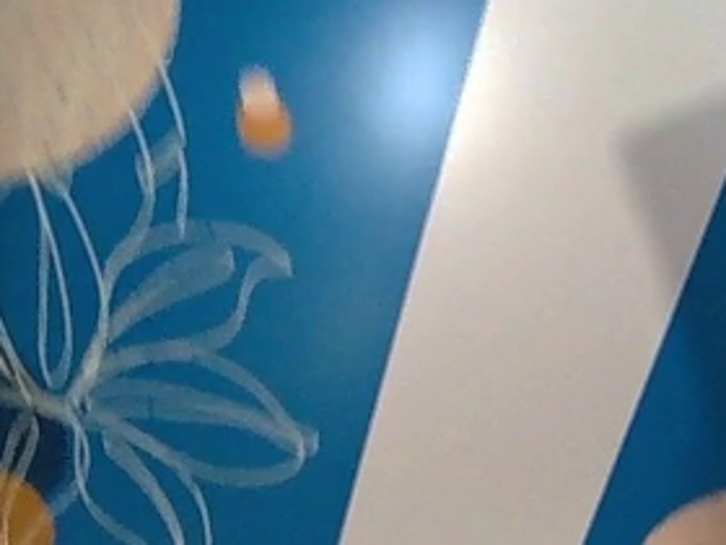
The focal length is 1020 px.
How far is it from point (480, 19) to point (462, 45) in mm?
13

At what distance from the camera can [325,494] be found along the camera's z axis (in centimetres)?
53.5

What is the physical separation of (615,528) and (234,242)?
23.7 cm

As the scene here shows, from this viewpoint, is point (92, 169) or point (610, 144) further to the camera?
point (92, 169)

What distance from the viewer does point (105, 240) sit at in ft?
1.716

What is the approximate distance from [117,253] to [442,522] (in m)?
0.212

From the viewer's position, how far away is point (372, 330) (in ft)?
1.648

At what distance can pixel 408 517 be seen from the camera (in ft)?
1.729

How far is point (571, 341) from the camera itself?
1.574ft

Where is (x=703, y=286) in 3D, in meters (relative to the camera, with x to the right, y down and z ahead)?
(0.157, 0.006, 0.457)

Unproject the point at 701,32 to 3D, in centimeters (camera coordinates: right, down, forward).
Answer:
(14.2, -10.1, 42.9)

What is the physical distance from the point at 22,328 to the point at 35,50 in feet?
0.460

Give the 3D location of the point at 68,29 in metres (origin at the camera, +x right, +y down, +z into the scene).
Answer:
(-0.132, -0.108, 0.496)

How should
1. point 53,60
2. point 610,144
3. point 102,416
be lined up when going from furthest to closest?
1. point 102,416
2. point 53,60
3. point 610,144

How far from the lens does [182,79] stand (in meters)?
0.490

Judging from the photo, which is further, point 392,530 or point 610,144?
point 392,530

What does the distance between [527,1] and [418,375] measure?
0.592 feet

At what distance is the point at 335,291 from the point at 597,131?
0.146 m

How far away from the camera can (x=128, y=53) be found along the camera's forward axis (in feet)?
1.617

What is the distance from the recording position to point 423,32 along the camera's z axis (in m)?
0.457

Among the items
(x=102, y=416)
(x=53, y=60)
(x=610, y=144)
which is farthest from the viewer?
(x=102, y=416)

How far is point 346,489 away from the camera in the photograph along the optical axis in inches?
20.90
